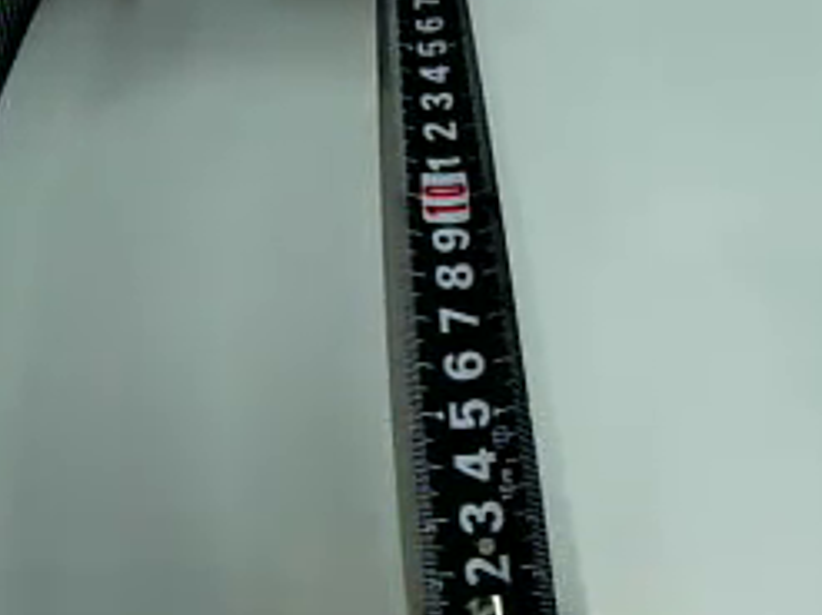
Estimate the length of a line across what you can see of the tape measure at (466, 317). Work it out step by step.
True size ≈ 2.2 cm
Endpoints: (398, 326), (513, 311)
Size in the image = √((513 − 398)² + (326 − 311)²) = 116 px
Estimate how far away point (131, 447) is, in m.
0.144
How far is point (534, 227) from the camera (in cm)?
16.6
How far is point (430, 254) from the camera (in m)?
0.139
